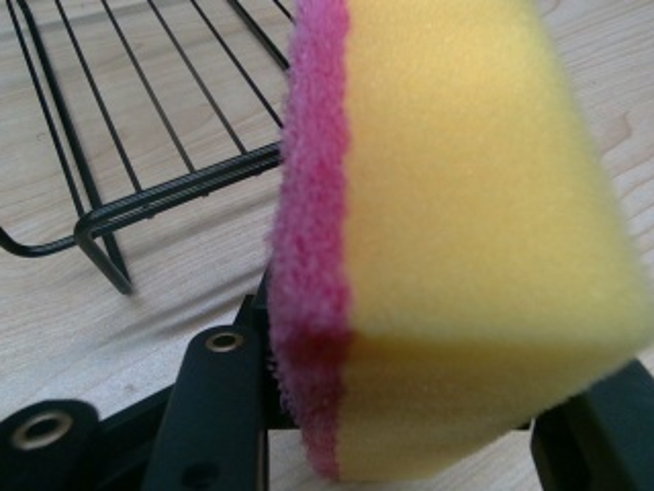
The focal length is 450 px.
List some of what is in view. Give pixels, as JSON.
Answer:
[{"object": "sponge", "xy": [475, 236]}, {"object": "rack", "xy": [109, 154]}]

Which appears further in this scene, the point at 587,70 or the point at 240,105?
the point at 587,70

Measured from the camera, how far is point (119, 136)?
0.654 feet

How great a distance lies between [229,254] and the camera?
0.169m

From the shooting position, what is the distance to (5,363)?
144 mm

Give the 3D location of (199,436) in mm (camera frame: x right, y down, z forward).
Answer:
(-16, 24, 57)

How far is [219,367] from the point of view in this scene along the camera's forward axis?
7.2cm

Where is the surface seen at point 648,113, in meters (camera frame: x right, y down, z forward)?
(0.166, -0.068, 0.223)

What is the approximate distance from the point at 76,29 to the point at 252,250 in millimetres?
173

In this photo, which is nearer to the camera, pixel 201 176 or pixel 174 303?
pixel 201 176

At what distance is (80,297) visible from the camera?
6.19 inches

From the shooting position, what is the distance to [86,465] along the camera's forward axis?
0.192 feet

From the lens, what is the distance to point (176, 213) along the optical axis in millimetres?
178

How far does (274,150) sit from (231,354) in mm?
77

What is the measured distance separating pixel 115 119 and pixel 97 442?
0.584ft

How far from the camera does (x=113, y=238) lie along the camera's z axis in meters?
0.169

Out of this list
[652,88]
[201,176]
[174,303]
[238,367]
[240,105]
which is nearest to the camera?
[238,367]

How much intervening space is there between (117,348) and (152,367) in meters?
0.014
